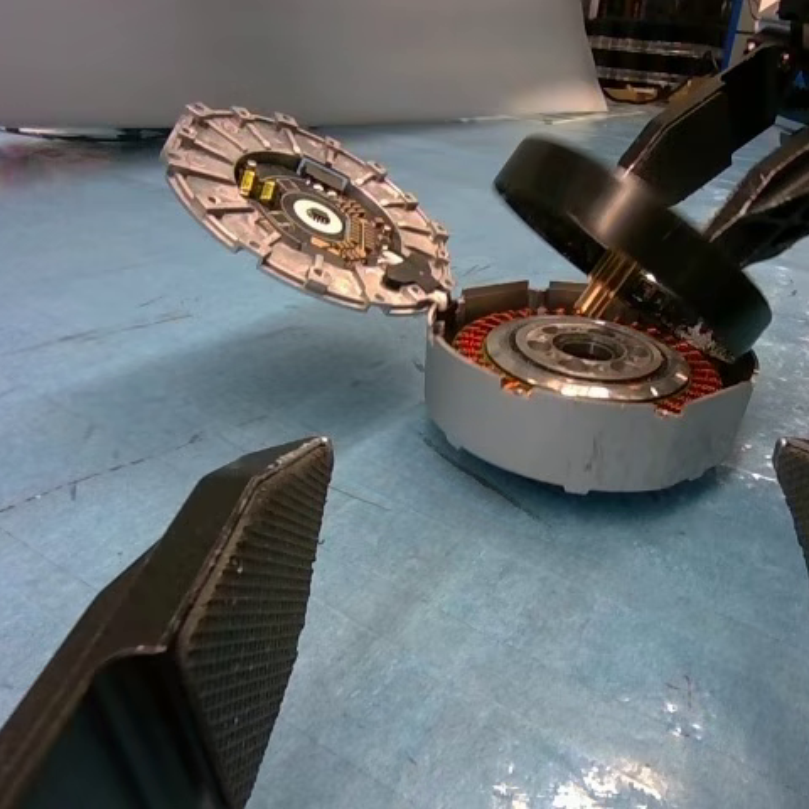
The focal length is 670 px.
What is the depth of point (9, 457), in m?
0.170
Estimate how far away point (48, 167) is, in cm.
45.3
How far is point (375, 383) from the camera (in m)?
0.224
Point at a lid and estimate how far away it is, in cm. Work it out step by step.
Position in the image: (272, 186)
Opposite edges: (171, 133), (450, 289)
Size in pixels = sqrt((450 - 171)^2 + (289 - 133)^2) = 320 px
Real size: about 8.9 cm
Distance = focal length * real size / size in pixels = 670 * 8.9 / 320 = 18.6 cm
